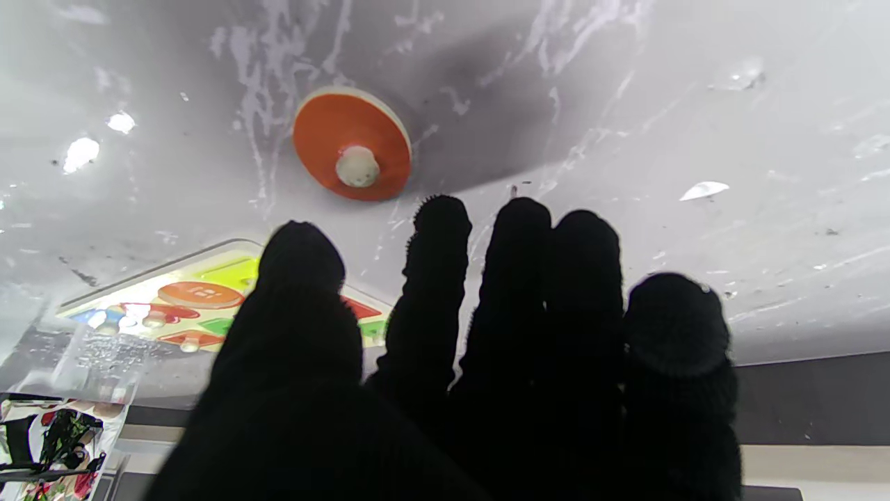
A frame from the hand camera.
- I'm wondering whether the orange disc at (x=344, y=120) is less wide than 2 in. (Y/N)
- Y
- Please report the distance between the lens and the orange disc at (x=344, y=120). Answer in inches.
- The camera is 4.5 in from the orange disc at (x=344, y=120).
